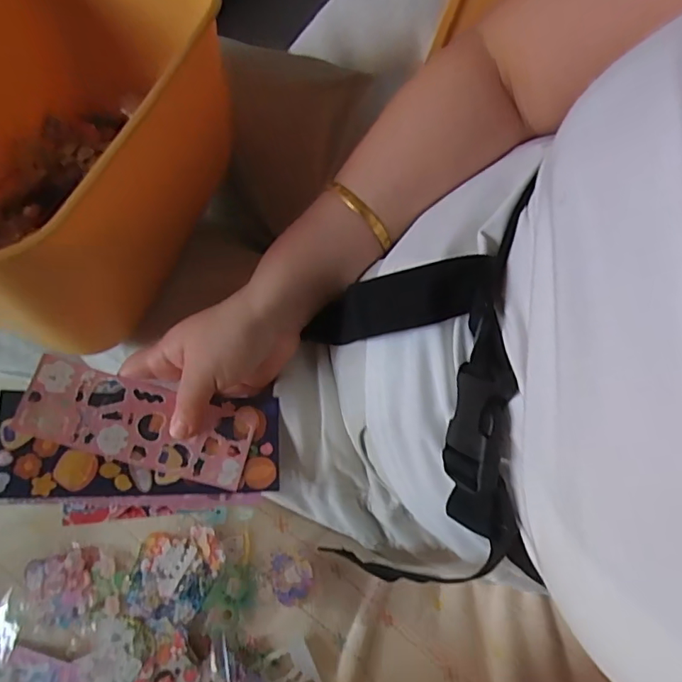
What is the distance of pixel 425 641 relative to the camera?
390mm

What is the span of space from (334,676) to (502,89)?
415 mm

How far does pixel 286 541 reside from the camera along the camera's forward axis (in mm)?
420

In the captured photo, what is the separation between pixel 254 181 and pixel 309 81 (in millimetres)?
93

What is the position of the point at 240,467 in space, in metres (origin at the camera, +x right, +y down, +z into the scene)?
(-0.068, 0.085, 0.344)

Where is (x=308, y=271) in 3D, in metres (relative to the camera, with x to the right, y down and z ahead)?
(-0.020, -0.044, 0.322)

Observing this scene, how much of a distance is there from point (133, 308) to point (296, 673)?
0.29 m

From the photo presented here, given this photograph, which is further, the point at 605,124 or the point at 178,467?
the point at 178,467

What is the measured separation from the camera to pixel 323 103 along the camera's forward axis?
43.5 centimetres

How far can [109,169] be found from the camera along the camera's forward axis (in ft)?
0.91

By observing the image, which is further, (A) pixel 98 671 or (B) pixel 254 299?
(A) pixel 98 671

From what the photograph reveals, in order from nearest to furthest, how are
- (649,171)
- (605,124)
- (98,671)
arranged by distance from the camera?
(649,171), (605,124), (98,671)

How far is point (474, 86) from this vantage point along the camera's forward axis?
1.028ft

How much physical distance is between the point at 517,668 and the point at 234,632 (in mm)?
205

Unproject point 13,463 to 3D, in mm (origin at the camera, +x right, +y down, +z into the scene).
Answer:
(-201, 75, 311)

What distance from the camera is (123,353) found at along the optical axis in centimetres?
39.5

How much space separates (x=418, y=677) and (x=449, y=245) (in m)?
0.31

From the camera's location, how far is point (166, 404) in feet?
1.14

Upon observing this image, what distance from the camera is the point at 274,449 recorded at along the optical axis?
354 mm

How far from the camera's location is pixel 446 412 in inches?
10.62

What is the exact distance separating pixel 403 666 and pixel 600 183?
358 millimetres

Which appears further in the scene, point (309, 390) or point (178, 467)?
point (309, 390)

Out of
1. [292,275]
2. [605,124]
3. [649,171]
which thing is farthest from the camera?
[292,275]
